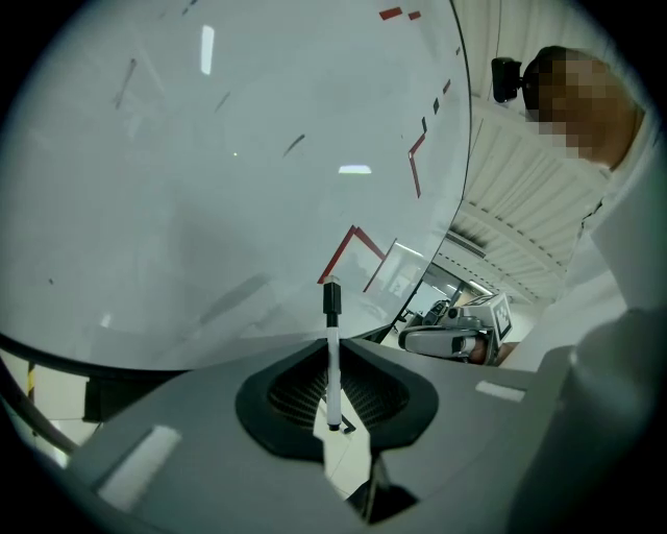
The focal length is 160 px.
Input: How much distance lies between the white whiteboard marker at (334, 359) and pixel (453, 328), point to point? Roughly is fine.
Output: My estimate is 213 millimetres.
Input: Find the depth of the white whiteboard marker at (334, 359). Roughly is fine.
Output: Its depth is about 107 millimetres.
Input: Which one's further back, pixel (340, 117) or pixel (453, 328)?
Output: The more distant is pixel (453, 328).
